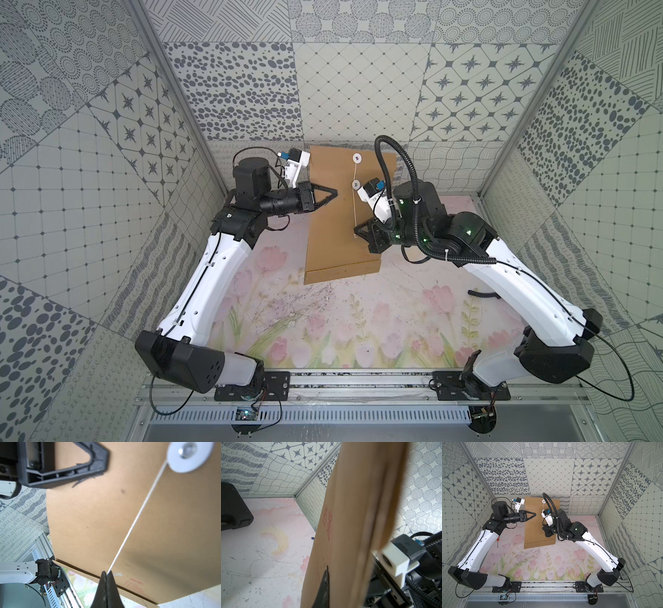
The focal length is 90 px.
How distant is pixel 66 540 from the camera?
0.137 metres

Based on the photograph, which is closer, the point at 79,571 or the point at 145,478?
the point at 145,478

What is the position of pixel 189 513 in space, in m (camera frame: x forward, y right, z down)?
(0.077, 0.062, -0.009)

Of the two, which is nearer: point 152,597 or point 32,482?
point 32,482

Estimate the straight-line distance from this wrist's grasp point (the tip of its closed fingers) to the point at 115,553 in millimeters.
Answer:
37

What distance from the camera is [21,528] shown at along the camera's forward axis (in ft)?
1.729

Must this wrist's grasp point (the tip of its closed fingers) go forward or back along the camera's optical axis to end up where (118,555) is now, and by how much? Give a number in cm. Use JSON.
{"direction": "forward", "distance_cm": 3.6}

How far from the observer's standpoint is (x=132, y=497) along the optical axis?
8.2 cm

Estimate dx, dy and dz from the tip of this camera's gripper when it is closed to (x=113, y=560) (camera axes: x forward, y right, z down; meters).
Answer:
(0.044, 0.009, 0.000)

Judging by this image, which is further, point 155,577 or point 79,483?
point 155,577

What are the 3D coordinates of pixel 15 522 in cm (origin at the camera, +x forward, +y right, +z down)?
(49.1, -53.7, -1.1)

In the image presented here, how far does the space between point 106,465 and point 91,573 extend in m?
0.178

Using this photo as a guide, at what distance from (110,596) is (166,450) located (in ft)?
0.321

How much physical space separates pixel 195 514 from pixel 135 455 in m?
0.062

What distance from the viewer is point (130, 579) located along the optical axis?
0.553ft

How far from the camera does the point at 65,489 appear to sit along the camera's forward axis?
0.093 m

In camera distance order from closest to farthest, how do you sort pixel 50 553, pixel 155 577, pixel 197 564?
pixel 197 564, pixel 155 577, pixel 50 553

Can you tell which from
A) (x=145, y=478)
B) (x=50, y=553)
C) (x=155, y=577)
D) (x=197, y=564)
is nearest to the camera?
(x=145, y=478)

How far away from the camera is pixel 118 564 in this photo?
0.473 ft

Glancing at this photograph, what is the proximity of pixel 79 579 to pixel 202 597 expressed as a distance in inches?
18.91

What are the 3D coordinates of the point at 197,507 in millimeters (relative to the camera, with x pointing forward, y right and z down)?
(73, 65, -12)

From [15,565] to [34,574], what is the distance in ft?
0.236

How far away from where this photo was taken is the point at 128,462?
0.071 metres

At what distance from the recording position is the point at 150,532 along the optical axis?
96 mm

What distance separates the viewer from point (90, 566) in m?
0.168

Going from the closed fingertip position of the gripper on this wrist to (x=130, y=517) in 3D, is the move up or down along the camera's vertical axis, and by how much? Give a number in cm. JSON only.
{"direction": "up", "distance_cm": 5.6}

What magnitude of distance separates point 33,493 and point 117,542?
592mm
